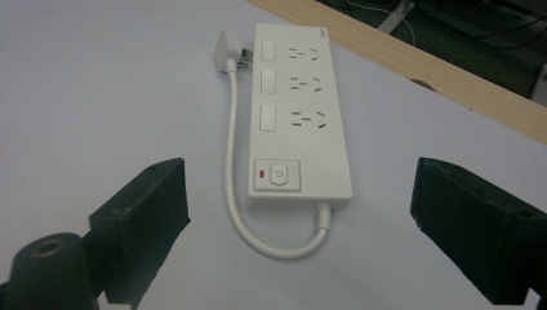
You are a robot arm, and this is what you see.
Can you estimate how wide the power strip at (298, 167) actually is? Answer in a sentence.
My estimate is 8.3 centimeters.

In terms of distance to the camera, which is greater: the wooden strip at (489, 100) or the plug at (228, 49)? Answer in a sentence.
The wooden strip is further.

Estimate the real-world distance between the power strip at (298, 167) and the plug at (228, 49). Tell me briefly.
14.4 centimeters or so.

